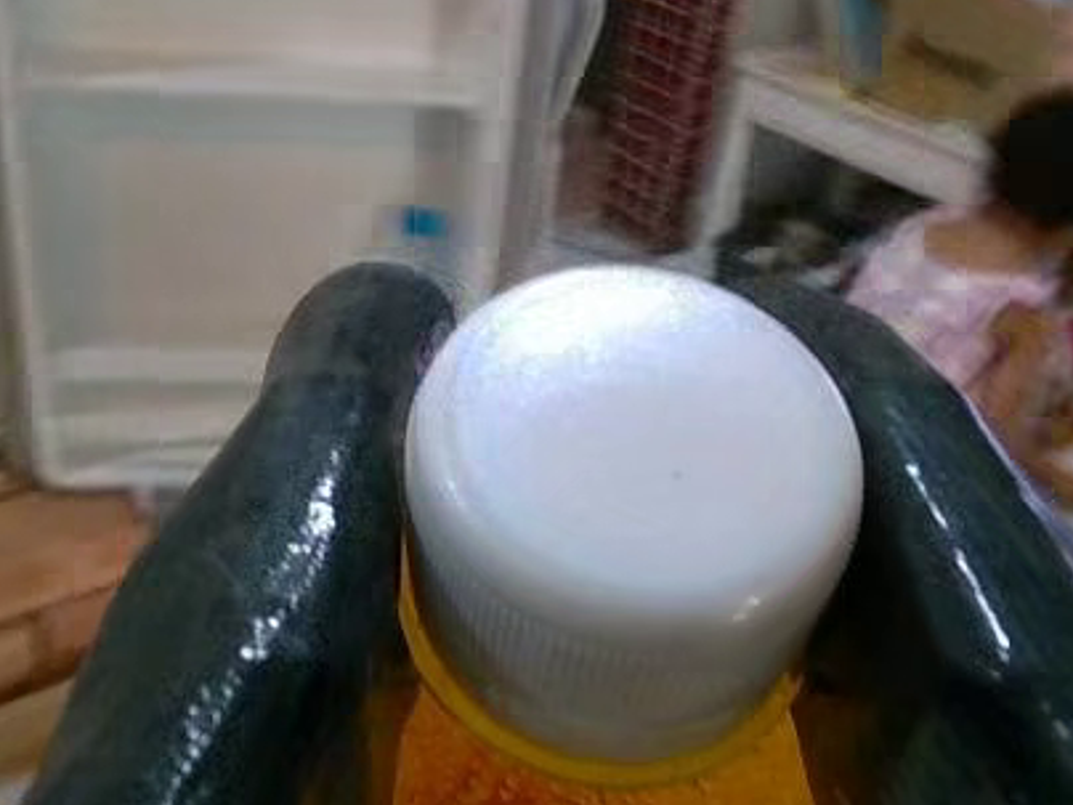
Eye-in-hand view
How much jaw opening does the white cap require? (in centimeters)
Approximately 2.7 centimeters

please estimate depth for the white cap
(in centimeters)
Approximately 6.5 centimeters

